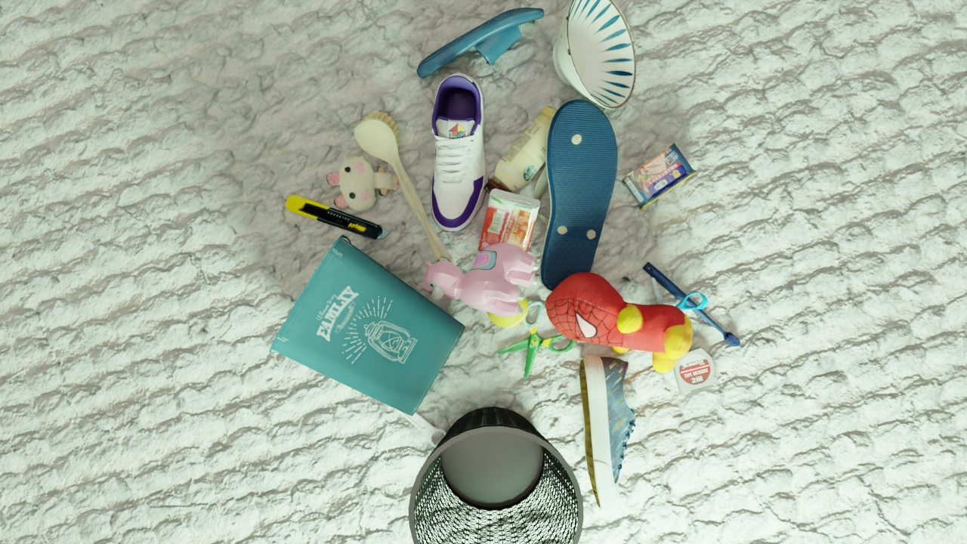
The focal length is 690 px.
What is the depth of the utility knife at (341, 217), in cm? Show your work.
Opposite edges: (286, 200), (386, 234)
True size across the line of sight ≈ 17.0 cm
Apparent size = √((386 − 286)² + (234 − 200)²) = 106 px
Depth = focal length × true size ÷ apparent size = 690 × 17.0 ÷ 106 = 110.7 cm
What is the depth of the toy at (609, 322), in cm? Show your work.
Opposite edges: (550, 293), (688, 351)
True size across the line of sight ≈ 22.3 cm
Apparent size = √((688 − 550)² + (351 − 293)²) = 150 px
Depth = focal length × true size ÷ apparent size = 690 × 22.3 ÷ 150 = 102.6 cm
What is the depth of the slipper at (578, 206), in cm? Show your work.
Opposite edges: (583, 99), (572, 275)
True size across the line of sight ≈ 26.9 cm
Apparent size = √((583 − 572)² + (275 − 99)²) = 176 px
Depth = focal length × true size ÷ apparent size = 690 × 26.9 ÷ 176 = 105.5 cm
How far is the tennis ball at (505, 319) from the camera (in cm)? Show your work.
Opposite edges: (488, 317), (528, 301)
True size across the line of sight ≈ 6.6 cm
Apparent size = √((528 − 488)² + (317 − 301)²) = 43 px
Depth = focal length × true size ÷ apparent size = 690 × 6.6 ÷ 43 = 105.9 cm
